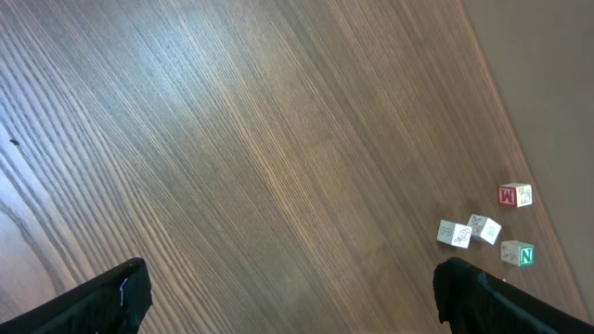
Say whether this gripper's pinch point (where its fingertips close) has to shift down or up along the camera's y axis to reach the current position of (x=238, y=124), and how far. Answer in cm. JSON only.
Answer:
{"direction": "up", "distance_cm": 8.4}

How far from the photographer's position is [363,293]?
401 millimetres

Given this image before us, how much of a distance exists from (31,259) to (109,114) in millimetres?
161

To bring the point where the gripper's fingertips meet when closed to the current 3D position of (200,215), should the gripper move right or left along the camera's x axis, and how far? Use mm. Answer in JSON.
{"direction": "left", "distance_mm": 109}

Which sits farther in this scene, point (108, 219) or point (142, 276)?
point (108, 219)

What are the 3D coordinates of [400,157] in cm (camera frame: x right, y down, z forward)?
(14.1, -1.5, 41.6)

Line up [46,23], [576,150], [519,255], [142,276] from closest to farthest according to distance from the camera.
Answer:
1. [142,276]
2. [46,23]
3. [576,150]
4. [519,255]

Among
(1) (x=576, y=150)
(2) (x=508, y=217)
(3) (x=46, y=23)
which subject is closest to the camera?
(3) (x=46, y=23)

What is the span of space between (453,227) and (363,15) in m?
0.312

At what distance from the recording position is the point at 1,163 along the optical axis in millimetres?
285

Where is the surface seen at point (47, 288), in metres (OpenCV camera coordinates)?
(-0.250, 0.120, 0.298)

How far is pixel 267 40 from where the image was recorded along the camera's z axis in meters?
0.360

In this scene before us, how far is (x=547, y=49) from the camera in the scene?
38.3 cm

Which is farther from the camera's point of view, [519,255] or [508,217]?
[508,217]

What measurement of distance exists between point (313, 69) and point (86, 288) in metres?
0.348

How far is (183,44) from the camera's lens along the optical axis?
0.332 m

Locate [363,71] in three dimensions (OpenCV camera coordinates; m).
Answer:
(0.086, -0.127, 0.398)

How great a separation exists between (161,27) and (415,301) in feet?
1.564

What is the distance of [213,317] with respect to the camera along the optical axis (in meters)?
0.345

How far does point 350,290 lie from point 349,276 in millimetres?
19

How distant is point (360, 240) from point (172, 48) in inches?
12.77

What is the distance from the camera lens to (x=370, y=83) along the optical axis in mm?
401

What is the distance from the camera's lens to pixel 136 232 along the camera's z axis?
12.58 inches

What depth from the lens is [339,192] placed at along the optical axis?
38.9 centimetres

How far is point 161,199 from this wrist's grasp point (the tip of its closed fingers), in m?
0.274

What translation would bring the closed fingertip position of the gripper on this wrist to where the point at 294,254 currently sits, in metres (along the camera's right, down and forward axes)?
(-0.004, 0.073, 0.277)

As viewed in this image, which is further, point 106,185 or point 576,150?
point 576,150
